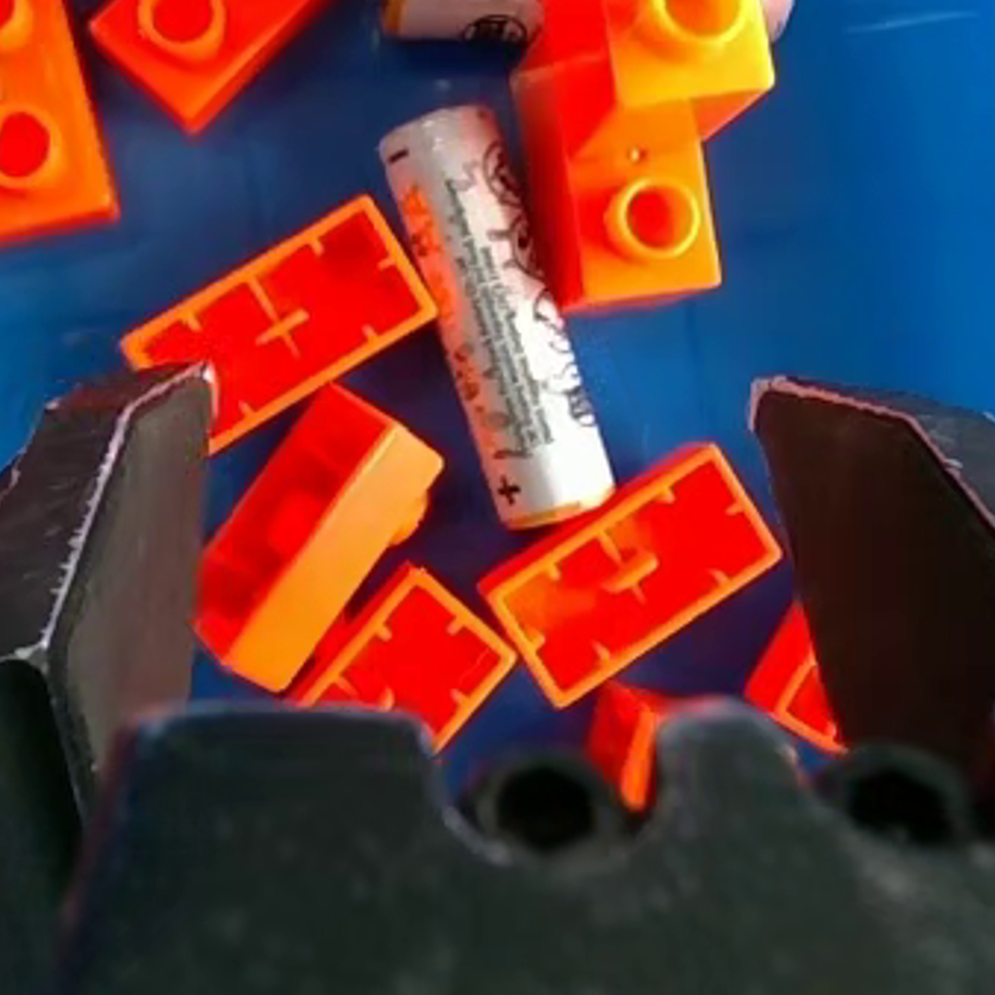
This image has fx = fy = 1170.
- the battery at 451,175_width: 1.4 centimetres
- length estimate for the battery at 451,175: 5.1 centimetres
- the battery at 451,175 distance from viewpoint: 14.0 centimetres
